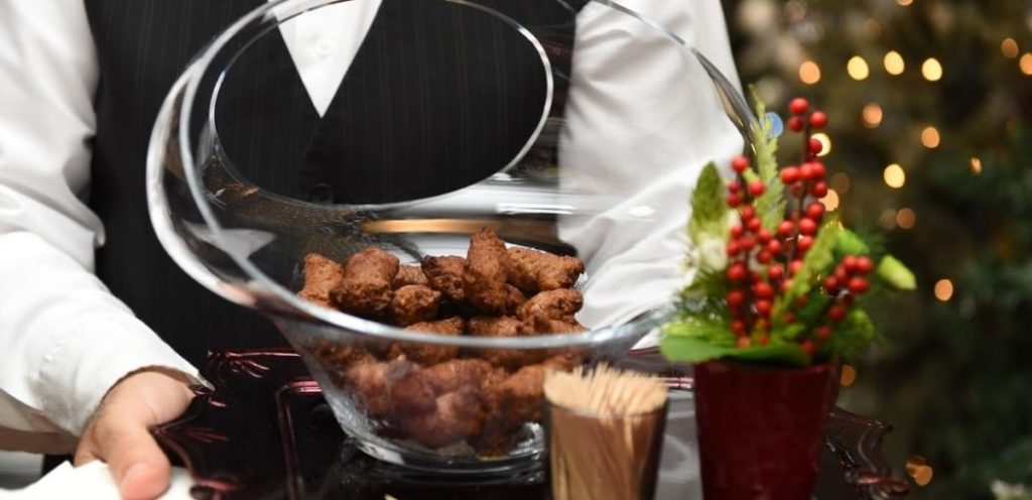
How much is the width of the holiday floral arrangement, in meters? About 0.16 meters.
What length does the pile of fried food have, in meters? About 0.19 meters.
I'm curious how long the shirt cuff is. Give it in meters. About 0.11 meters.
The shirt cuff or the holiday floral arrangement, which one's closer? The holiday floral arrangement.
